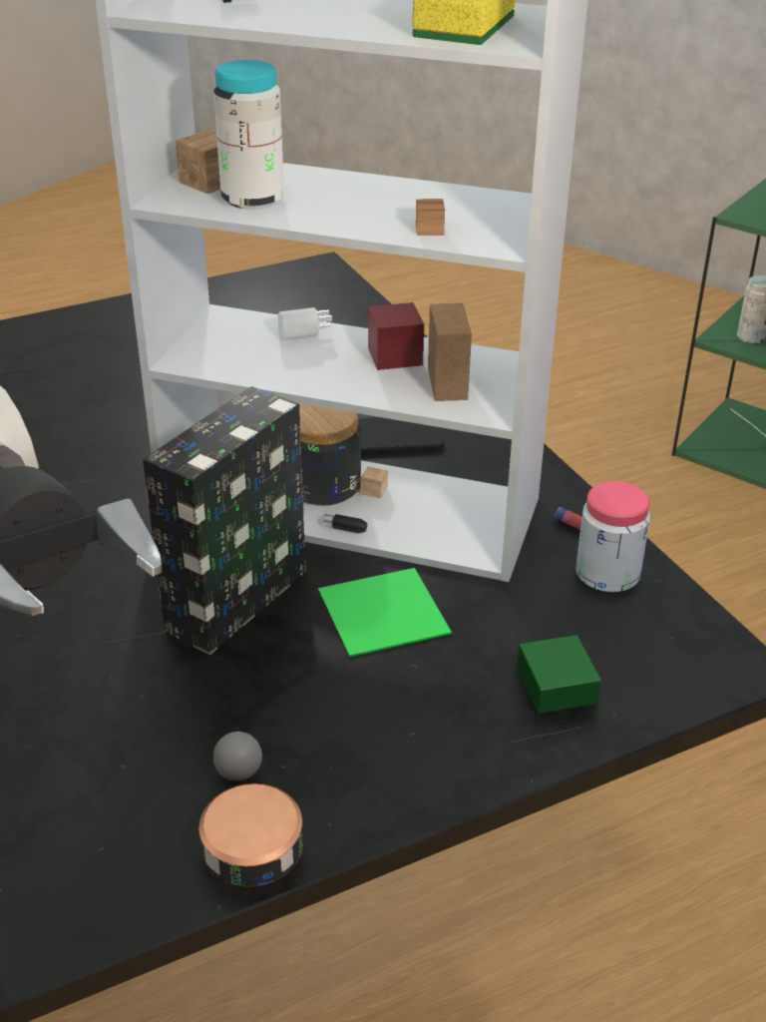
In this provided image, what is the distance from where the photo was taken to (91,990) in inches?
38.27

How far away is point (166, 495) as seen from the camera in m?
1.15

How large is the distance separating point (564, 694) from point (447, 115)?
3309mm

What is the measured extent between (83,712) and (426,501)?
0.47m

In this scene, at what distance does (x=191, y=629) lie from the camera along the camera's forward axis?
124.2cm

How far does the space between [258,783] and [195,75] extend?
13.511ft

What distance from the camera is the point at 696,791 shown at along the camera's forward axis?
2.24 metres

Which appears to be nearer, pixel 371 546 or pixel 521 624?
pixel 521 624

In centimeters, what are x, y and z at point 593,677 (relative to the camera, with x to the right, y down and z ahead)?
(19.8, 15.6, 118.0)

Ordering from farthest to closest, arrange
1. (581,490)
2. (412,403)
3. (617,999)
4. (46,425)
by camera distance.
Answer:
(617,999) → (46,425) → (581,490) → (412,403)

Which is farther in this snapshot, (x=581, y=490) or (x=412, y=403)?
(x=581, y=490)

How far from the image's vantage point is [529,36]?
3.504 ft

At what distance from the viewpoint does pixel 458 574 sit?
4.430 ft

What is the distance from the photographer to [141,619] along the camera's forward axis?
1288 mm

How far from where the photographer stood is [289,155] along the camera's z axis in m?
4.64

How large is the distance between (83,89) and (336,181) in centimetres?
350.4

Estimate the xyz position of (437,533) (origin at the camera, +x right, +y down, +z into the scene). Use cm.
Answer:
(6.0, 2.5, 139.3)
